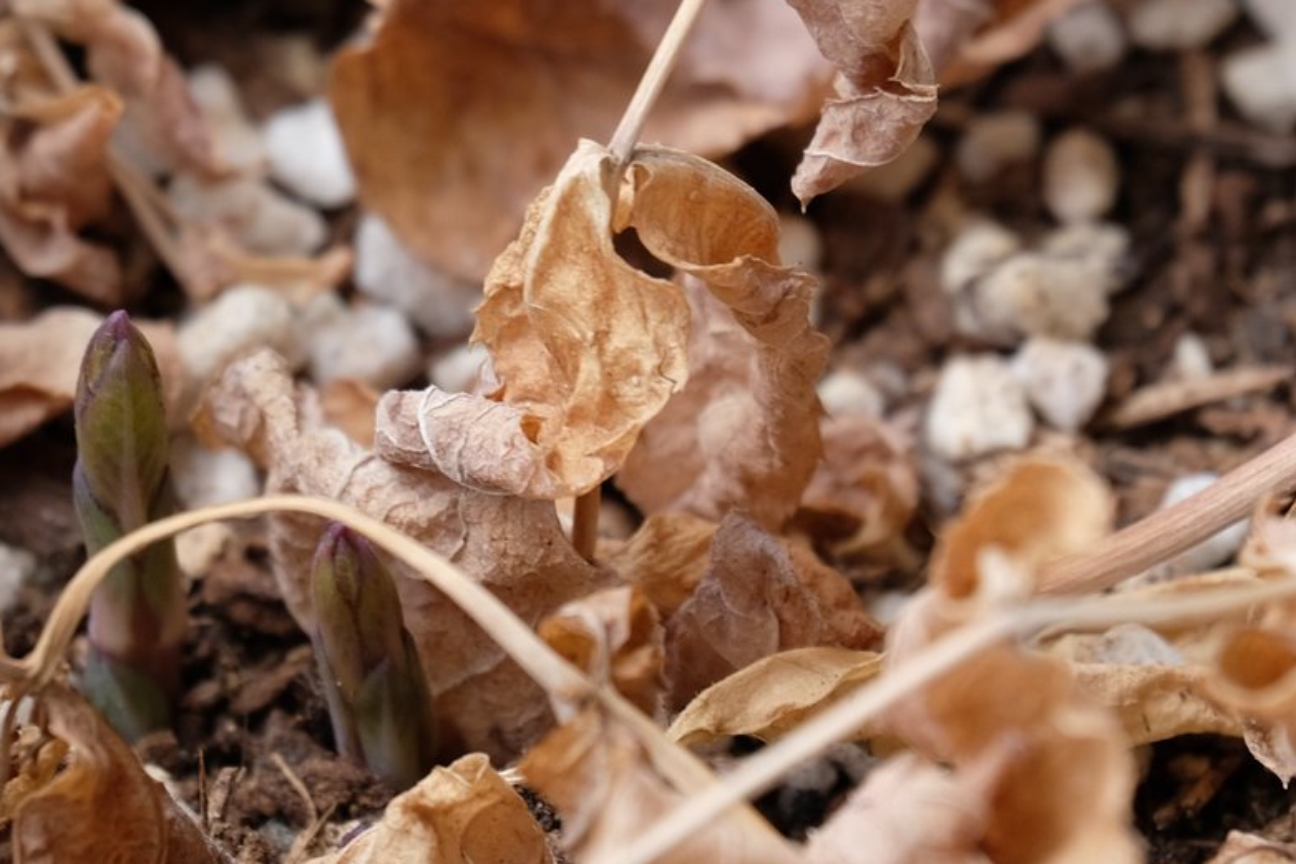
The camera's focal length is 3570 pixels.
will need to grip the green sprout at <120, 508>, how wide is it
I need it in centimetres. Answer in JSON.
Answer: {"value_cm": 0.6}
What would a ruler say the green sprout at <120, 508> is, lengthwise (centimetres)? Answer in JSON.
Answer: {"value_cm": 2.4}
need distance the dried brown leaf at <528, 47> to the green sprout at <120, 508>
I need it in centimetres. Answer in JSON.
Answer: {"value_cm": 5.6}
